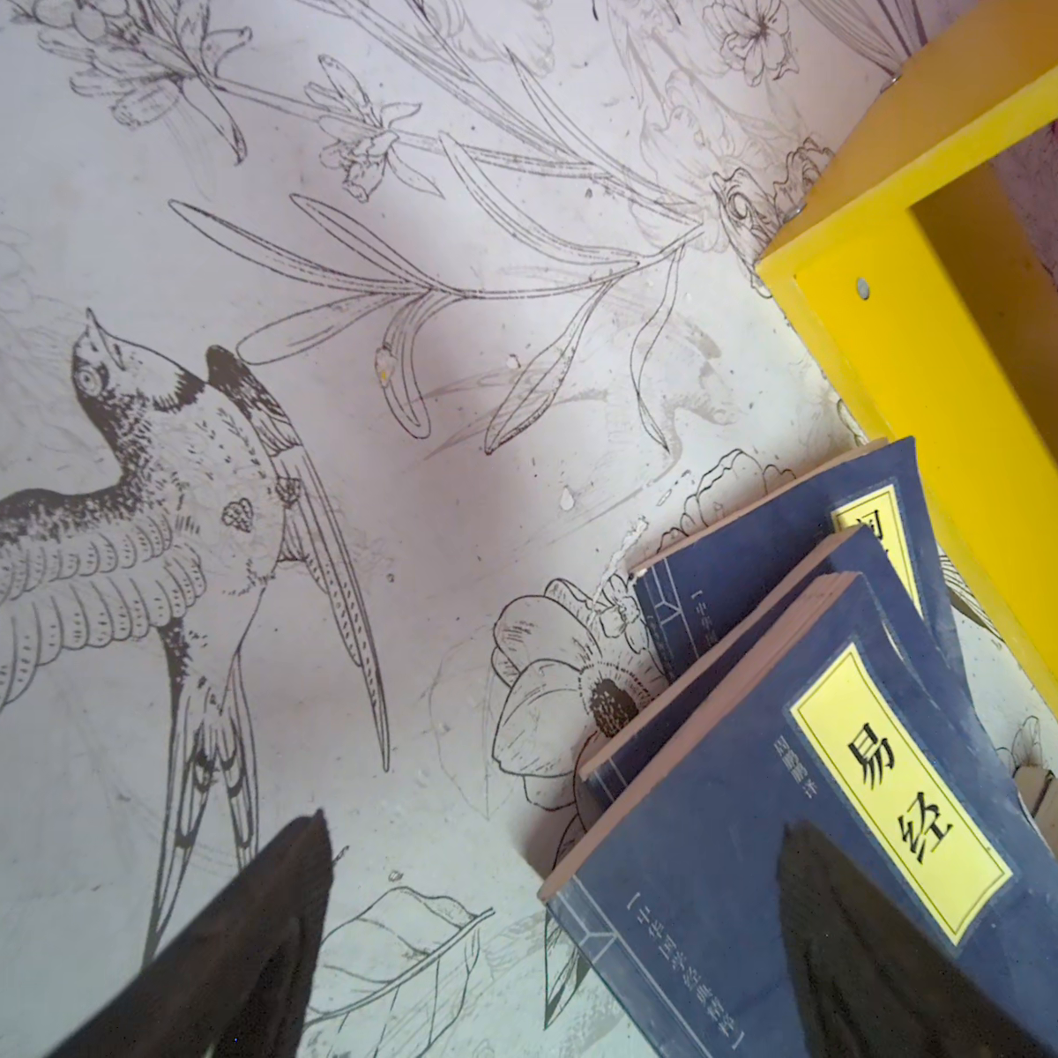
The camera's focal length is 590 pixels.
Which way does the navy book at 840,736 need to move, left or right, to be horizontally centred in the photo?
Left.
How far should the yellow label at 951,865 move left/right, up/down and forward/back, in the camera's frame, to reach where the navy book at 840,736 is?
Left: 3.8 centimetres, then up: 4.0 centimetres, then back: 0.4 centimetres.
